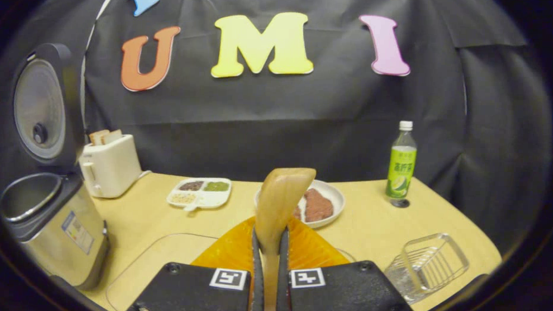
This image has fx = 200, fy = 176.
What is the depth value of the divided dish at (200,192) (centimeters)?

45.7 centimeters

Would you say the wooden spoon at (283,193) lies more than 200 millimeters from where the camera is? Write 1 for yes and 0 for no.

0

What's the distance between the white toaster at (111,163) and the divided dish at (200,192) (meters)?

0.269 meters

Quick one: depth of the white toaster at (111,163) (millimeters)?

362 millimeters

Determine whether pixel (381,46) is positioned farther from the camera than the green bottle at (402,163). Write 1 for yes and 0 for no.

1

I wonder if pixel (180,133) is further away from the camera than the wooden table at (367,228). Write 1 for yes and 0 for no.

1

